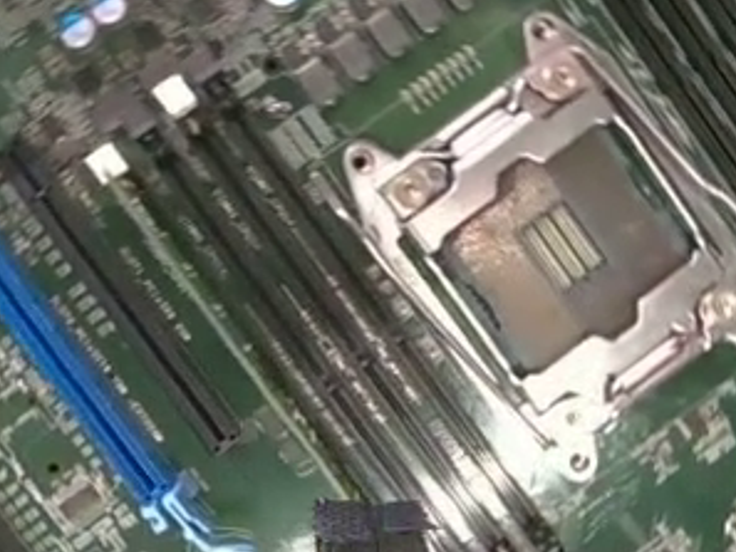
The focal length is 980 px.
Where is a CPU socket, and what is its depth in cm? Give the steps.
Pixel: (576, 258)
Endpoints: (462, 114), (671, 372)
Size in pixels = sqrt((671 - 462)**2 + (372 - 114)**2) = 332 px
Physical size ~ 8.3 cm
Distance = focal length * physical size / size in pixels = 980 * 8.3 / 332 = 24.5 cm
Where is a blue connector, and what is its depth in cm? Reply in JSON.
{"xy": [164, 498], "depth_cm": 22.9}
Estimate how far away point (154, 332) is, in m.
0.23
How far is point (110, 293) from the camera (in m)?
0.23
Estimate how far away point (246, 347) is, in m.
0.24
